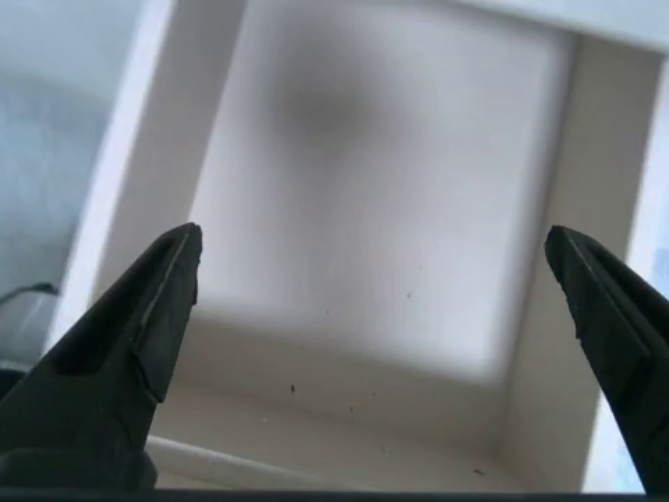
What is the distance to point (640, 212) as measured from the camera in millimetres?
311

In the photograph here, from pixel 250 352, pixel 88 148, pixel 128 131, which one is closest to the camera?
pixel 128 131

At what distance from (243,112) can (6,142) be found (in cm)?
65.6

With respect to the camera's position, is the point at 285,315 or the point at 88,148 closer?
the point at 285,315

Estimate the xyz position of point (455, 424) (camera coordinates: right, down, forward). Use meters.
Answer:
(0.111, 0.161, 0.420)

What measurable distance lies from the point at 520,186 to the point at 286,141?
23.3 centimetres

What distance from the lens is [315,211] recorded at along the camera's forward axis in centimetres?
43.7

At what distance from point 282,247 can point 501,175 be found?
22.5cm

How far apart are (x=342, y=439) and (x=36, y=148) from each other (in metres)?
0.80

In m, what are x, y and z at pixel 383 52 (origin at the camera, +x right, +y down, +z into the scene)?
(0.048, -0.193, 0.440)

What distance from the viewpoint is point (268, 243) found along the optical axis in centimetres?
42.8

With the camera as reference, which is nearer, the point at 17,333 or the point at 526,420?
the point at 526,420

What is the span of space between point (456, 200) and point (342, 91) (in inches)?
6.04

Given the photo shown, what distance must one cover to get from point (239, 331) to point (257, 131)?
0.19 m

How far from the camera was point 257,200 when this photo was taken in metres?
0.43

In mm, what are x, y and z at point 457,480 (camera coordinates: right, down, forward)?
(95, 176, 347)

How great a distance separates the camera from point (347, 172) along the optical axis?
17.43 inches

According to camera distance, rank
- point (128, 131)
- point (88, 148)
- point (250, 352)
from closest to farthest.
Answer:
point (128, 131), point (250, 352), point (88, 148)

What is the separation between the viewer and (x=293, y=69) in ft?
1.44

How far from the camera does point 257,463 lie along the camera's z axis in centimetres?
29.5

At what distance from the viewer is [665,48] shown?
0.29 m

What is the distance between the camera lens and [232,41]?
0.42 m
